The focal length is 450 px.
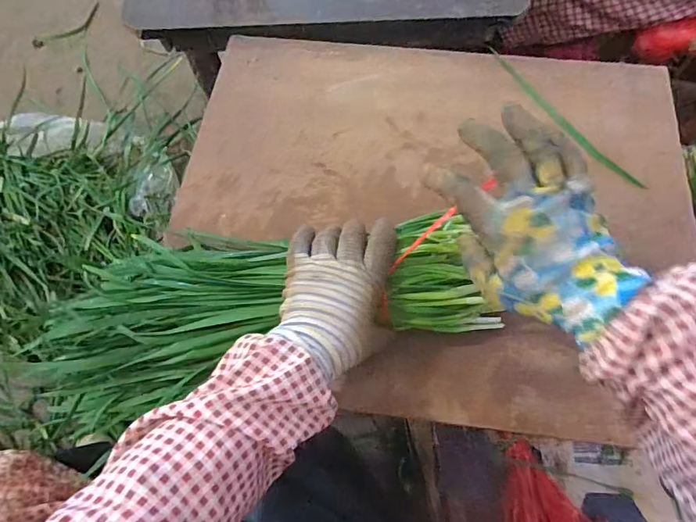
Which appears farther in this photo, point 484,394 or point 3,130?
point 3,130

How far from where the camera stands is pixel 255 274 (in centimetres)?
43.4

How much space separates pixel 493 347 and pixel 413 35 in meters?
0.427

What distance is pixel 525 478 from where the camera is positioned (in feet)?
2.350

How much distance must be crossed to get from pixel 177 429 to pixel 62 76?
3.737 feet

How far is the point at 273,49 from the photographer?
24.02 inches

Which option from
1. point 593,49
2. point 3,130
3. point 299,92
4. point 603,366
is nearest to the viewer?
point 603,366

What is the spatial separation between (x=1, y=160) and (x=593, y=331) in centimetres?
104.9

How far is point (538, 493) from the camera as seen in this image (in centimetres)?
70.9

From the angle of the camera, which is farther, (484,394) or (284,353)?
(484,394)

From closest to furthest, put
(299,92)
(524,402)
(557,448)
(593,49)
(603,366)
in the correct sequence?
(603,366) < (524,402) < (299,92) < (557,448) < (593,49)

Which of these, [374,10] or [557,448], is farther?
[557,448]

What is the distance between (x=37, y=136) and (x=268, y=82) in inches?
24.89

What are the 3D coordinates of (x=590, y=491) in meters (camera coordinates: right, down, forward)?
(0.391, 0.372, 0.731)

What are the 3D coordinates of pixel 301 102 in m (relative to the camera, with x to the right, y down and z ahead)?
(-0.060, -0.203, 0.579)

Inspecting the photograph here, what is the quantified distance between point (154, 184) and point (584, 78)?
78.5 centimetres

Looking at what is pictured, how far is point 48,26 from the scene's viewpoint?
119.5 cm

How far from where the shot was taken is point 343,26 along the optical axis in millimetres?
611

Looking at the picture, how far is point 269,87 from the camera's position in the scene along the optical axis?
1.917 feet

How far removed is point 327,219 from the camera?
51.9 centimetres

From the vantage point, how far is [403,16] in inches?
23.87

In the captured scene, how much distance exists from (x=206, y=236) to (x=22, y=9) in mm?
1205

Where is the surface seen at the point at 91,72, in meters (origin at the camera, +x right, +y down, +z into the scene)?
(-0.622, -0.459, 1.098)
